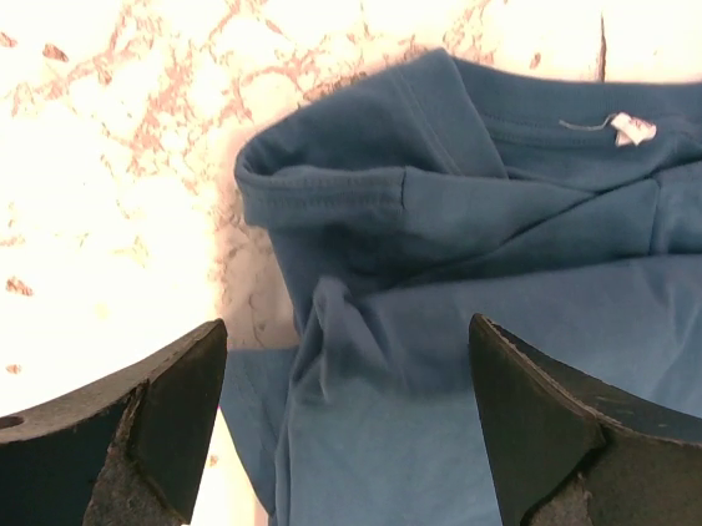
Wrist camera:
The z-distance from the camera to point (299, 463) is 16.8 cm.
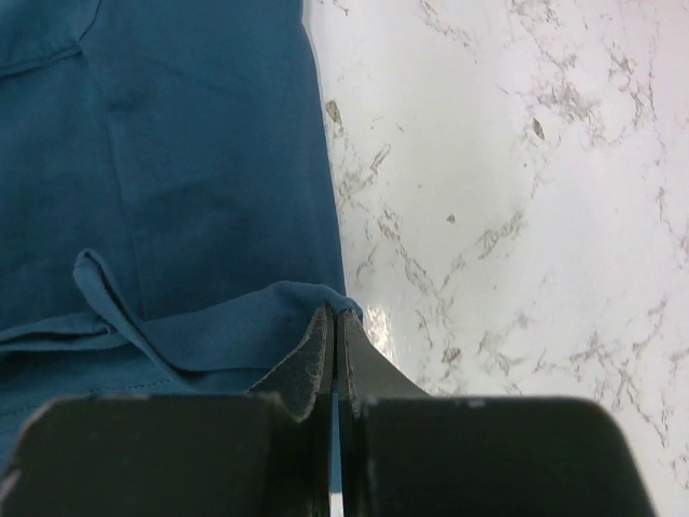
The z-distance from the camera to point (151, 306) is 22.9 cm.
